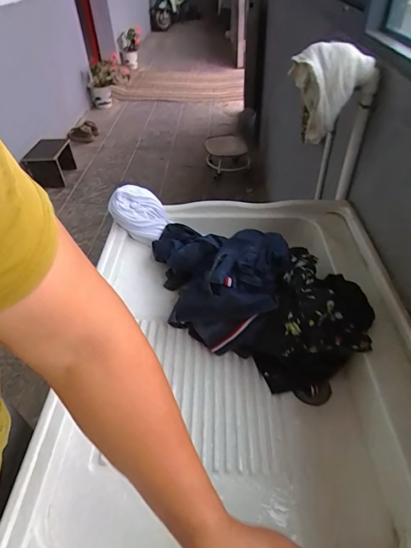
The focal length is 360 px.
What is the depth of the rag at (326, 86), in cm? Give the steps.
Edge pixels: (318, 42), (318, 144)
Actual span ≈ 20.9 cm
Apparent span = 144 - 42 = 102 px
Depth = focal length × actual span / apparent span = 360 × 20.9 / 102 = 73.8 cm
